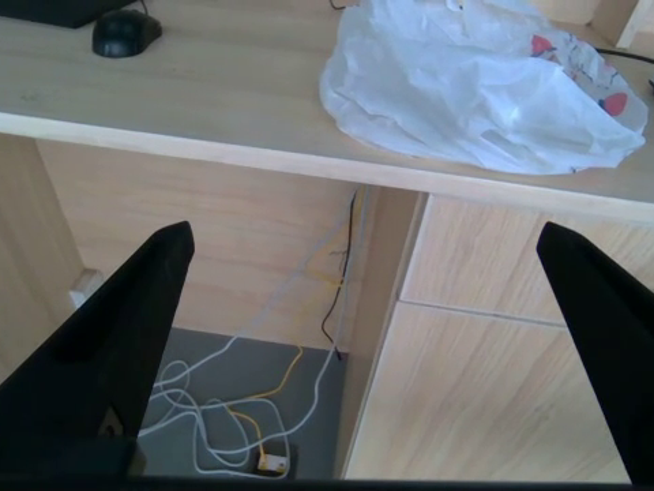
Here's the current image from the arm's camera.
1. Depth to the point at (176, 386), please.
1.208 m.
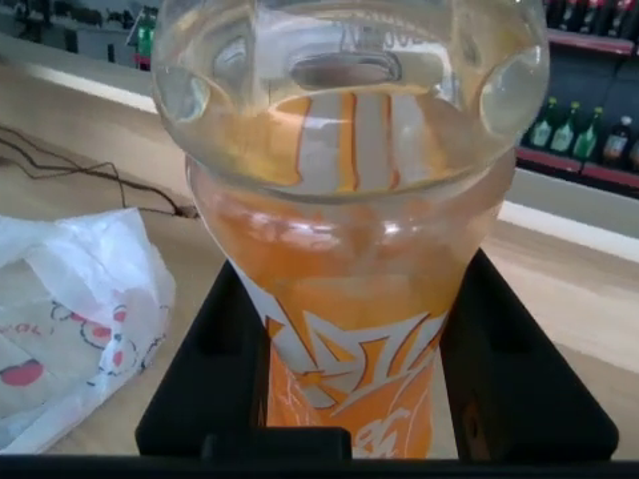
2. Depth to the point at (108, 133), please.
0.726 m.
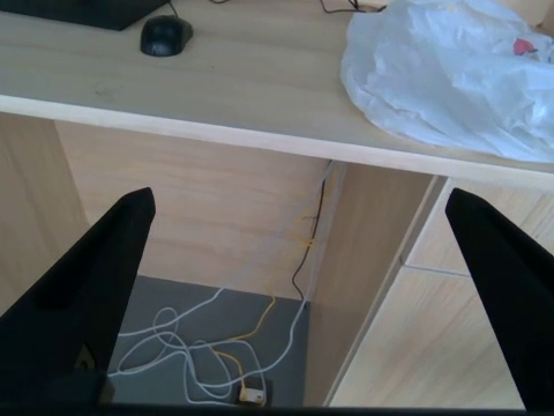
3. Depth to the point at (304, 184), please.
0.970 m.
